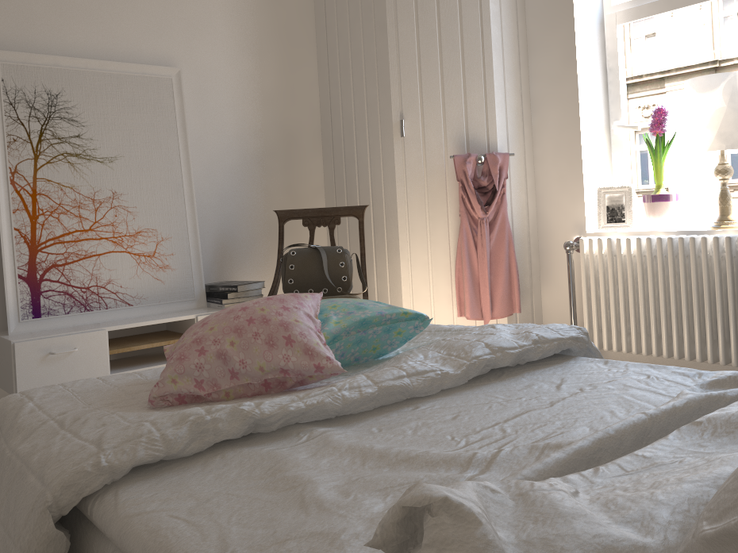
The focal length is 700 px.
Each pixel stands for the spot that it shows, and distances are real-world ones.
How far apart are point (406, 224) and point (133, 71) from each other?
1492 mm

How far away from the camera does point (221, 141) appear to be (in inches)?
139

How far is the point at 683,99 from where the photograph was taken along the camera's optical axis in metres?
2.98

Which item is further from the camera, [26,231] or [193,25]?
[193,25]

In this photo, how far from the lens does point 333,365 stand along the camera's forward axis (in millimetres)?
1338

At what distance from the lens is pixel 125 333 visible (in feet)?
10.7

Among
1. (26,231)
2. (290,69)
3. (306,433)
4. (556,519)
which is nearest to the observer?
(556,519)

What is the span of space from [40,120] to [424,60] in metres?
1.79

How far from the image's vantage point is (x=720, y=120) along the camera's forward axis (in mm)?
2816

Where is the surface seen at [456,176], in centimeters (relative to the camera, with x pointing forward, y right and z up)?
(340, 43, 49)

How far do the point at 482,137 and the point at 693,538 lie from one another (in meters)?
3.17

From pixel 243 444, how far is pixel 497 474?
0.41m

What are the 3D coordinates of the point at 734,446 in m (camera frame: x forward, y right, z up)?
(0.85, 0.44, -0.20)

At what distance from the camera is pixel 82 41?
10.1 ft

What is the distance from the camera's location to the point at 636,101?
3.40 metres

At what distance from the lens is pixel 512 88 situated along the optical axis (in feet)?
11.4

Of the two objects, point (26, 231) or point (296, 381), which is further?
point (26, 231)

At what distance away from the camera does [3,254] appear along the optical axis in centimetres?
281

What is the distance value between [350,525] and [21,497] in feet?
1.64

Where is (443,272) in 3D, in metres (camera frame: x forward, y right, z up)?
(3.51, 0.37, 0.02)

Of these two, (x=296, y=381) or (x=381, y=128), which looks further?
(x=381, y=128)

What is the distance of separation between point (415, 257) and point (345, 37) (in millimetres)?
1253

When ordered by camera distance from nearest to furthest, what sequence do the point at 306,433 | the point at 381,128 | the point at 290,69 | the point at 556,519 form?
the point at 556,519 < the point at 306,433 < the point at 381,128 < the point at 290,69
